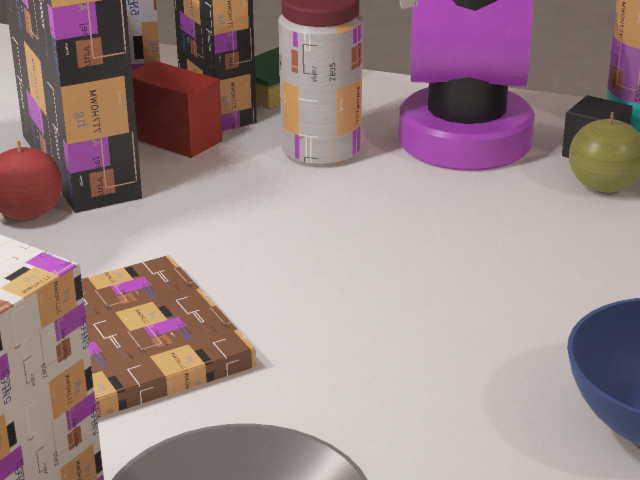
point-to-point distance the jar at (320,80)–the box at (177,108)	5.3 inches.
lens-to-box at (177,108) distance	45.7 inches.
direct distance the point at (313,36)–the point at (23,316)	19.6 inches.
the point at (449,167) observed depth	45.3 inches.
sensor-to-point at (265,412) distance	33.5 inches.
